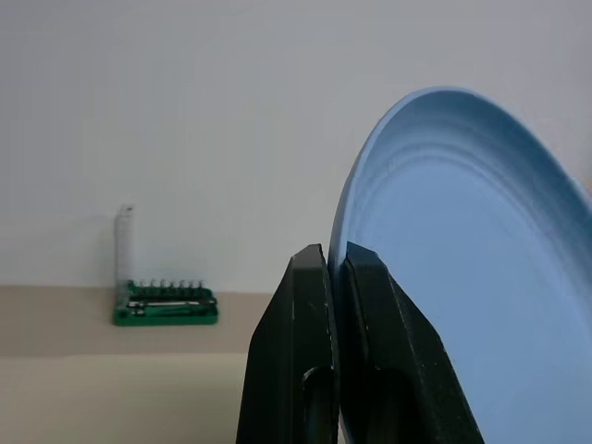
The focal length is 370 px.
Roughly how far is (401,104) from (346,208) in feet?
0.219

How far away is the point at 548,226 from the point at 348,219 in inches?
6.48

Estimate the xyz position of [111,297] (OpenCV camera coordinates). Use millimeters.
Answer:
(-298, 119, 585)

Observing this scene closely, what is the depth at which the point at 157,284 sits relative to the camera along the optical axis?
642 mm

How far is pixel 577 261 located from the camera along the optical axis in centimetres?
19.8

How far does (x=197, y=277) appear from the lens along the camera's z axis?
0.663m

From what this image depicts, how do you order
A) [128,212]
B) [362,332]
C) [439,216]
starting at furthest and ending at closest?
[128,212]
[439,216]
[362,332]

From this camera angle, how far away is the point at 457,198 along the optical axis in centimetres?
16.6

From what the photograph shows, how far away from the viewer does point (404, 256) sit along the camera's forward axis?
0.445 ft

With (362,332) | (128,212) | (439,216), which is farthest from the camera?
(128,212)

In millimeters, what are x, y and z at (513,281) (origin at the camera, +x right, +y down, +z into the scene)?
(106, 28, 177)

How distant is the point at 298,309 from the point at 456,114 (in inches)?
5.39

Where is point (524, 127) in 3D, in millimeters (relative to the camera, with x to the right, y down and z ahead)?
(116, -49, 183)

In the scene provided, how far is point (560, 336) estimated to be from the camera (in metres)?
0.181

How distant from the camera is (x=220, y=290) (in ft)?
2.236

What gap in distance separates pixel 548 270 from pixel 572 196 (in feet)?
0.140

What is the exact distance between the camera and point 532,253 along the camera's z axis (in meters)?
0.190

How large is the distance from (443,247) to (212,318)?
0.482m

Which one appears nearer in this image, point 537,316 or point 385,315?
point 385,315

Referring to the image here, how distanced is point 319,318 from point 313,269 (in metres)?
0.013

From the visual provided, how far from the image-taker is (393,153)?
0.466 feet

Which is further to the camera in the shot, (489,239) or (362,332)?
(489,239)
